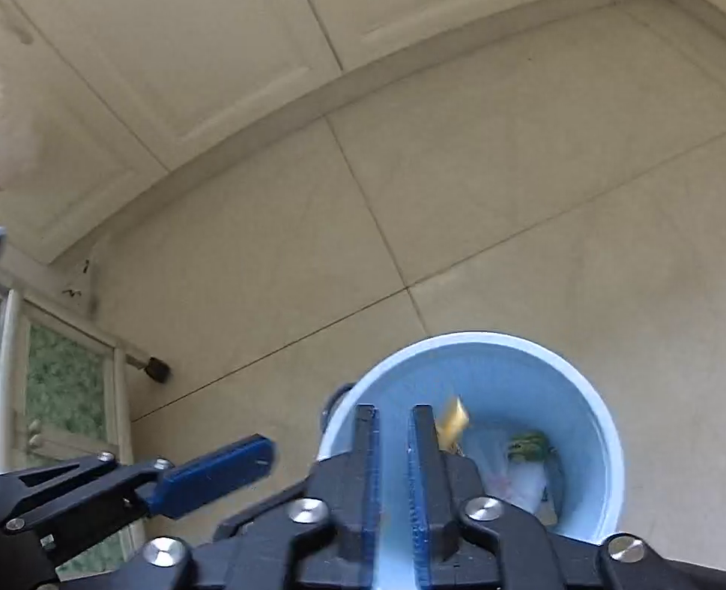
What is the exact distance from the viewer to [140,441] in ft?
2.65

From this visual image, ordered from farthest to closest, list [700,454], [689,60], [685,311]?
[689,60], [685,311], [700,454]

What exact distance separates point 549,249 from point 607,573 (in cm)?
71.2

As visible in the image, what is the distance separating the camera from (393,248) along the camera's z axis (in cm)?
81.2

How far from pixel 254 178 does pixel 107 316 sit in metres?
0.48

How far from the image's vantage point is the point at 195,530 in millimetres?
662

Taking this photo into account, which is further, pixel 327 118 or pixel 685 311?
pixel 327 118

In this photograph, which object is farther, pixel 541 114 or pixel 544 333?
pixel 541 114

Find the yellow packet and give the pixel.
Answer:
[453, 419]

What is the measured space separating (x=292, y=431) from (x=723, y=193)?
2.819 ft

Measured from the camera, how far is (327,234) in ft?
2.86

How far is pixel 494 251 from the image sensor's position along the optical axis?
2.448 ft

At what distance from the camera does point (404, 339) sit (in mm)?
730

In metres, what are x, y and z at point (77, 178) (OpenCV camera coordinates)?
(-0.644, -0.262, 0.875)

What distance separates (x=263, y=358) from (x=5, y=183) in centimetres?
72.6

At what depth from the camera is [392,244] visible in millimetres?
815

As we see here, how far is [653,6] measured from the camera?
34.53 inches

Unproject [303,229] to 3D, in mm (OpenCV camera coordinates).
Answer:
(-118, -129, 895)
